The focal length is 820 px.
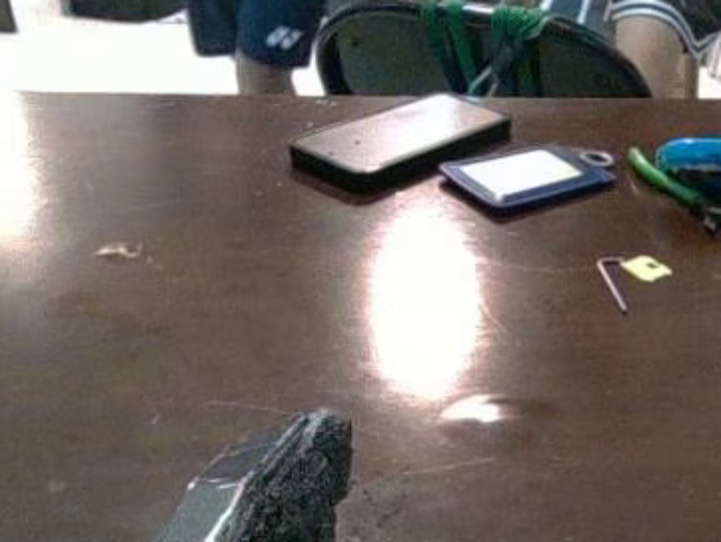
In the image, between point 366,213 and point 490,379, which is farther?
point 366,213

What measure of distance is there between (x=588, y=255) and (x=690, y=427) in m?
0.157

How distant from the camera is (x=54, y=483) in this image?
31.3 centimetres

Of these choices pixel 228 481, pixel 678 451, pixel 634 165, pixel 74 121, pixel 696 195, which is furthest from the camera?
pixel 74 121

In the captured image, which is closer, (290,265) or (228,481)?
(228,481)

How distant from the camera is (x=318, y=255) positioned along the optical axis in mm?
470

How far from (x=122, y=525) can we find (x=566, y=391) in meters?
0.191

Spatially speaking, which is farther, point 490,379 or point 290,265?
point 290,265

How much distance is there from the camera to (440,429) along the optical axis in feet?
1.096

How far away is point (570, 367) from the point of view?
1.220ft

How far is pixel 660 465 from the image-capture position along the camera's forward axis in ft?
1.018

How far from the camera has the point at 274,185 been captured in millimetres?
557

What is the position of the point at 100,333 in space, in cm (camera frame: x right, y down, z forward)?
(-12.2, 3.0, 40.3)

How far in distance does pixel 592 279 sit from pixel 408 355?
12.8 cm

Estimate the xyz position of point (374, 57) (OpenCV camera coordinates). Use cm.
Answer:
(1.9, -24.9, 98.1)

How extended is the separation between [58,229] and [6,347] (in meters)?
0.122

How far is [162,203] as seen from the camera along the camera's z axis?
0.531 metres

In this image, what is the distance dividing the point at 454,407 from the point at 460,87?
2.072 ft

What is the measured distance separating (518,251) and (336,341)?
139mm

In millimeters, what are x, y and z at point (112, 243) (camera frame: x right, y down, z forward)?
(-138, -15, 483)

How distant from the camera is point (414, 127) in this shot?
2.014 feet

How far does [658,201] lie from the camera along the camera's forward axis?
1.760 feet

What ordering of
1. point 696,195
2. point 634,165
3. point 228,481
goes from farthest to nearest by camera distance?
point 634,165 > point 696,195 > point 228,481
